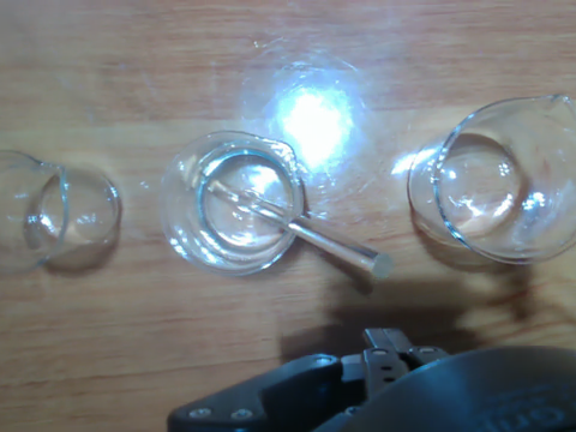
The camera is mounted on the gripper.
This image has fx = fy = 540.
How much distance separates the camera from the spot at pixel x=65, y=162?
408 mm
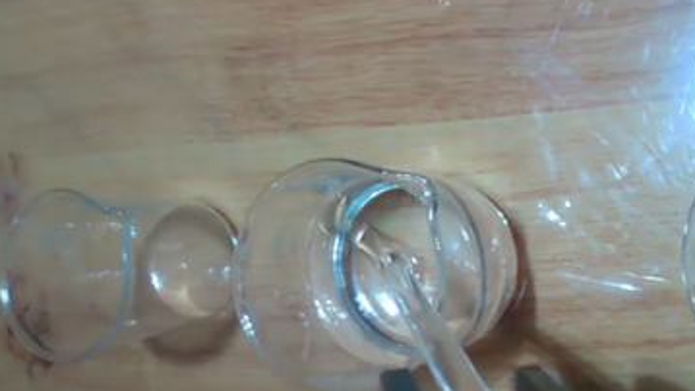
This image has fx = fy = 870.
How much distance separates the camera from the spot at pixel x=399, y=130?
392 mm
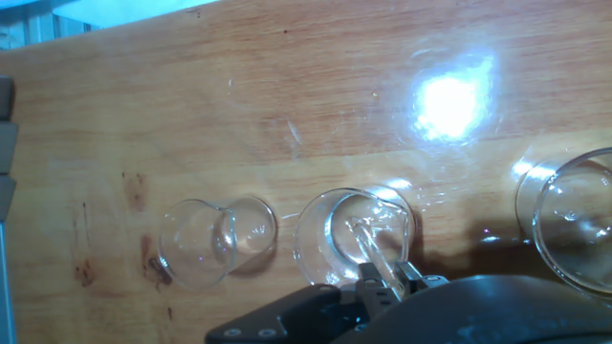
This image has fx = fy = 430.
How much distance separates the camera from the spot at pixel x=299, y=62?
409 mm
